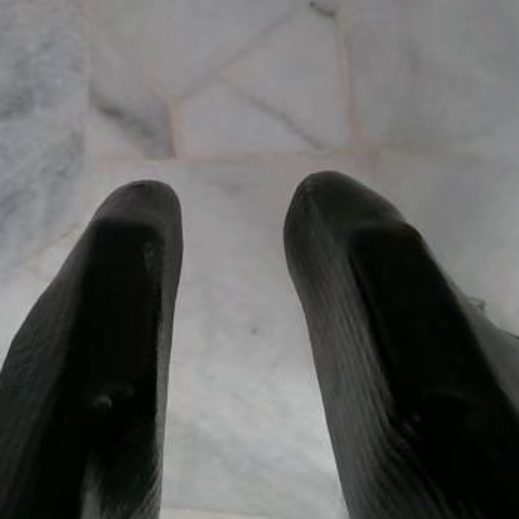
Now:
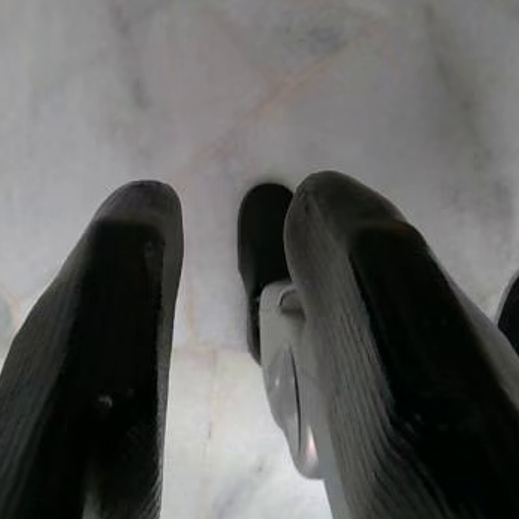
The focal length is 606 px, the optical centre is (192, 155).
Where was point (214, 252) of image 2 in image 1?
[377, 52]
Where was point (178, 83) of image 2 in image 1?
out of view
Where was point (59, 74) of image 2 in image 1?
out of view
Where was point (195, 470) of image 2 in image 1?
hidden
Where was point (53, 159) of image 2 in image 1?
out of view
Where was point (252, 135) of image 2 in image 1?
out of view
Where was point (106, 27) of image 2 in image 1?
out of view
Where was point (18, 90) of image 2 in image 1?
out of view
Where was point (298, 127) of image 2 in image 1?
out of view
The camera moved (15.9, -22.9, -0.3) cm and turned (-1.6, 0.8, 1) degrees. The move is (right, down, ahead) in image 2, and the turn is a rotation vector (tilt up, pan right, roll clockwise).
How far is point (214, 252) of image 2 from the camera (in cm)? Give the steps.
Match in image 1: (377, 52)
Lens distortion: small
Corrected for the turn = (377, 52) rotated by (1.6, -0.8, -1) degrees = (367, 32)
Parallax in y = 32 - 252 = -220 px
Pixels from centre = 32 - 155 = -123 px
Depth = (focal length * move down - pixels from centre * move ahead) / parallax = (606 * (-22.9) - (-123) * (-0.3)) / (-220) = (-13877.4 - 36.9) / (-220) = -13914.3 / (-220) = 63.2 cm
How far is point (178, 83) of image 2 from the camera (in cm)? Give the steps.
Match in image 1: out of view, so can't triangulate
Depth by eye ≈ 64.1 cm
